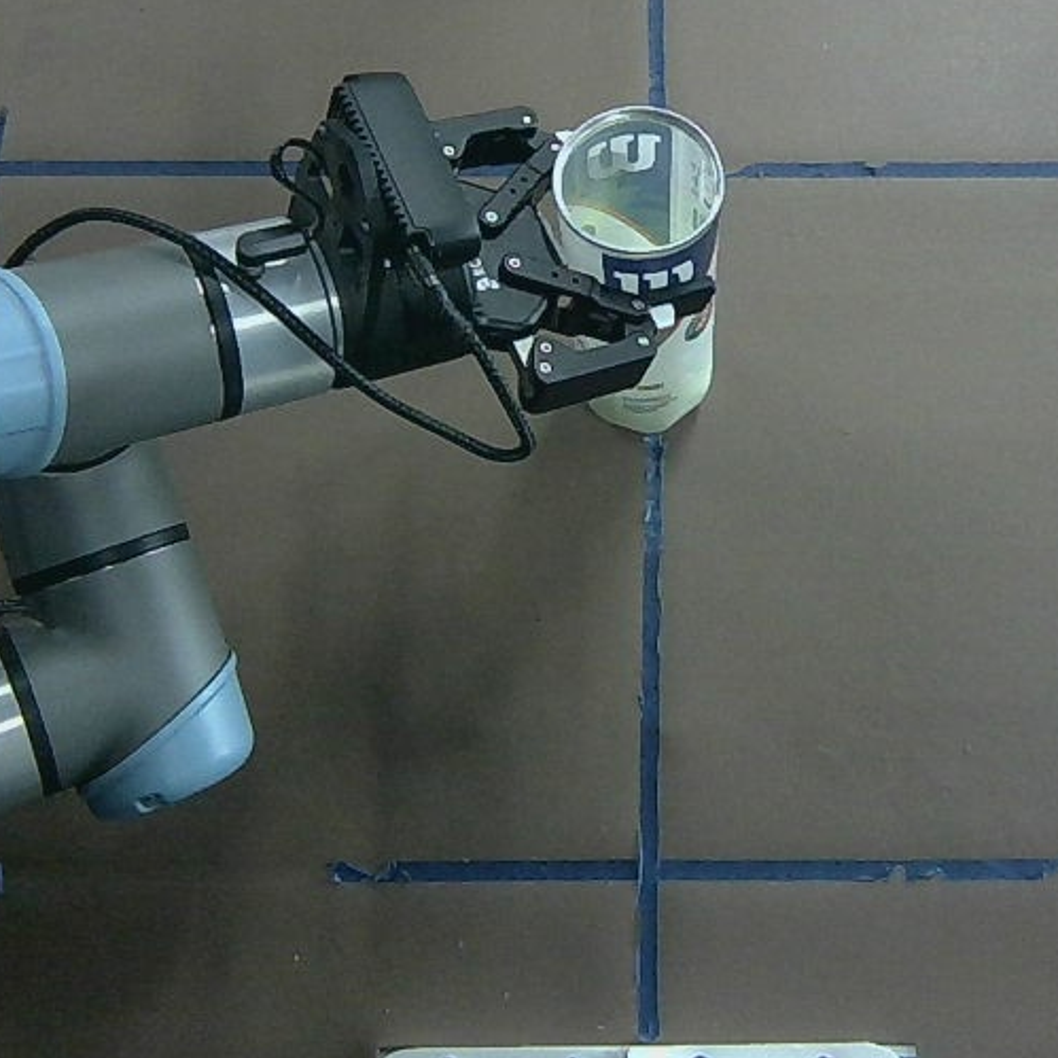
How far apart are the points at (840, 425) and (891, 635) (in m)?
0.122
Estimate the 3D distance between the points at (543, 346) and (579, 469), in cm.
20.9
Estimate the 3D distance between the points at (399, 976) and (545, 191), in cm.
39.7
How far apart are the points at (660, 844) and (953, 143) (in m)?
0.442
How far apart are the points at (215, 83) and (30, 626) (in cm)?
40.9
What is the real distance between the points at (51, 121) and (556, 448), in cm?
37.4
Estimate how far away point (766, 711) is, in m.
0.785
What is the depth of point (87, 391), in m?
0.538
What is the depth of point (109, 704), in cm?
61.3
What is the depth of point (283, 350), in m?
0.576
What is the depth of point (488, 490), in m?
0.826
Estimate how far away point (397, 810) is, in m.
0.763
